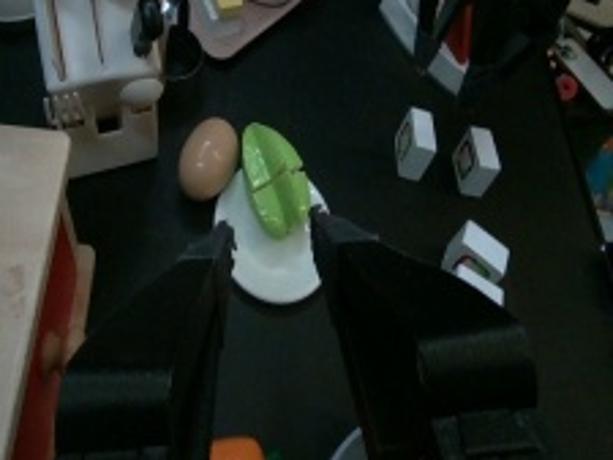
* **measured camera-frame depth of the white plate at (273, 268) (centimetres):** 33
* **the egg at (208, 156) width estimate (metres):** 0.04
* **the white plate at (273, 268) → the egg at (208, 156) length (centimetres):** 8
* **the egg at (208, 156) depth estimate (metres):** 0.33
